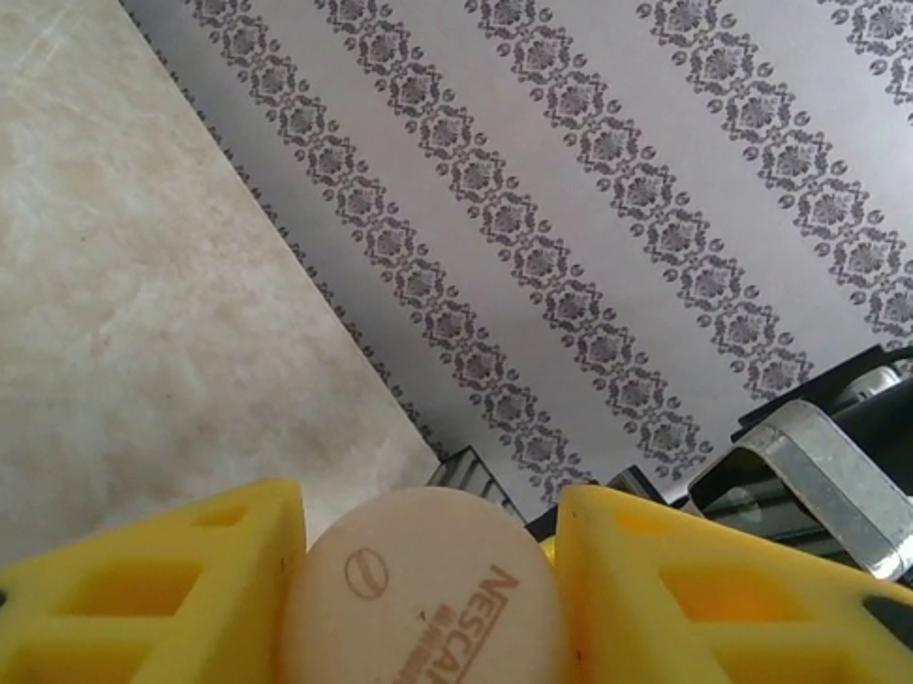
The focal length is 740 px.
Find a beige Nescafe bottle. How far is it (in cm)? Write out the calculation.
Pixel: (427, 594)
Edge pixels: (292, 590), (557, 590)
Span in the image = 557 − 292 = 265 px
Physical span ≈ 3.0 cm
Distance from the camera = focal length × physical span ÷ span in the image = 740 × 3.0 ÷ 265 = 8.4 cm
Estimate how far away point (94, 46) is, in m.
0.76
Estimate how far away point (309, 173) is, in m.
0.89
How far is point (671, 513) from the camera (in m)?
0.08
